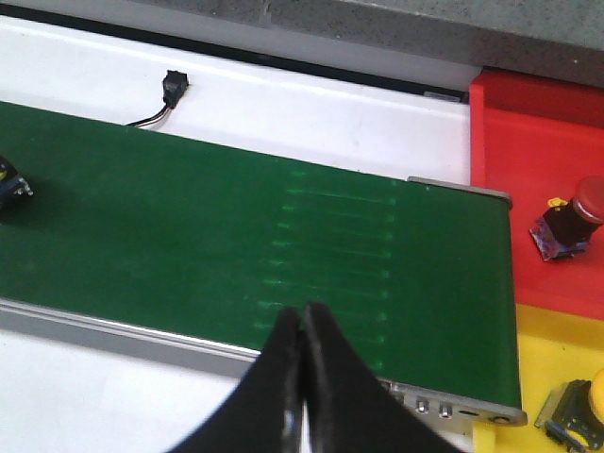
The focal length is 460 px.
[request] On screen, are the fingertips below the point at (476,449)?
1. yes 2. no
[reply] 2
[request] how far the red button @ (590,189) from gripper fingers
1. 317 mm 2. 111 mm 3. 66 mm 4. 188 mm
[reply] 1
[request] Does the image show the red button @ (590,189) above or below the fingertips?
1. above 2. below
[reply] 1
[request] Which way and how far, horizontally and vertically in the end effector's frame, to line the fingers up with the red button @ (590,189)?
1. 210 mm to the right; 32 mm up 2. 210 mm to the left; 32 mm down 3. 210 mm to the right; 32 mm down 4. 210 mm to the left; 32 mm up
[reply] 3
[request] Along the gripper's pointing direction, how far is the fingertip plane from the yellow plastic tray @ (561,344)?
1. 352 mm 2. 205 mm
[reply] 2
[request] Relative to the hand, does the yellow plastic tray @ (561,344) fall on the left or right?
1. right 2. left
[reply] 1
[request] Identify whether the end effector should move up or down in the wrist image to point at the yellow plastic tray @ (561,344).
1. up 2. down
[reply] 2
